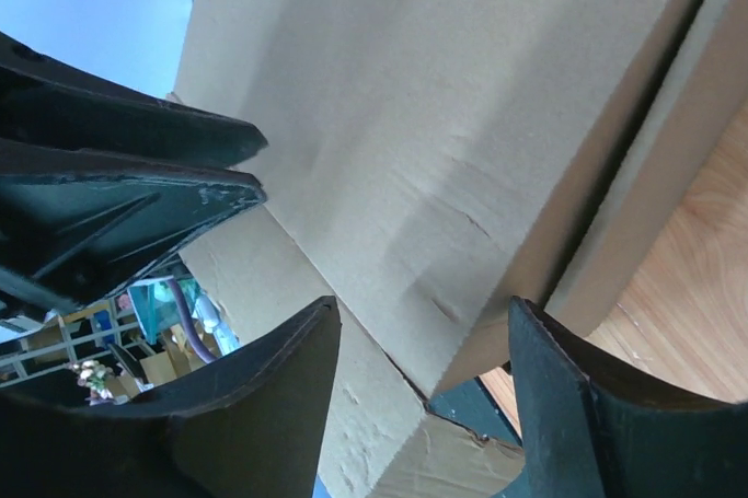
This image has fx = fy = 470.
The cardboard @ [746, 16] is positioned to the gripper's right.
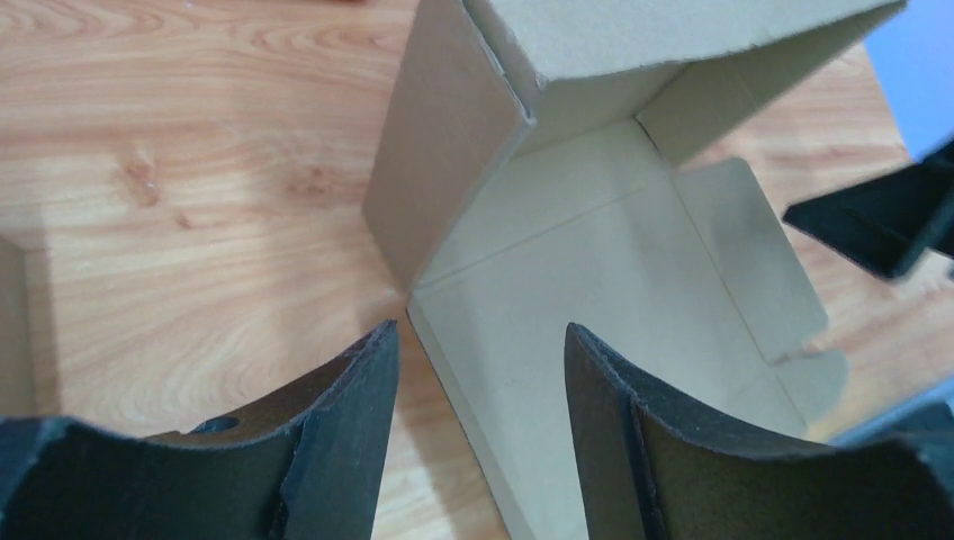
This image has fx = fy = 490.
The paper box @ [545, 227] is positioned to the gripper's right.
